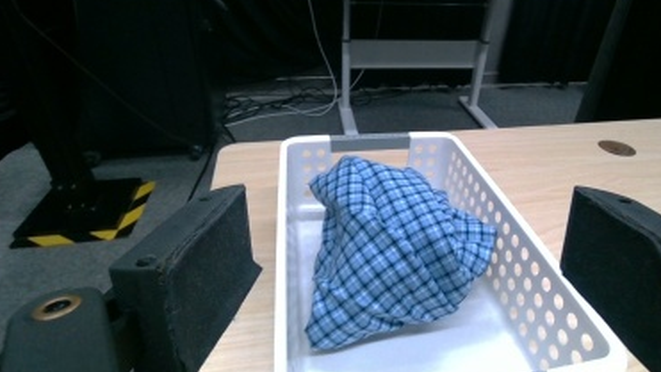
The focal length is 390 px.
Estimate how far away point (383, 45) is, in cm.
204.7
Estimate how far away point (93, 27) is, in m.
1.349
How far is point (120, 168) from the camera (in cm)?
162.8
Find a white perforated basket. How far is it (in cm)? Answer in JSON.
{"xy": [530, 303], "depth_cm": 26.4}
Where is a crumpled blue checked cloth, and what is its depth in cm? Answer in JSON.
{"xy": [396, 250], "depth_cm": 24.6}
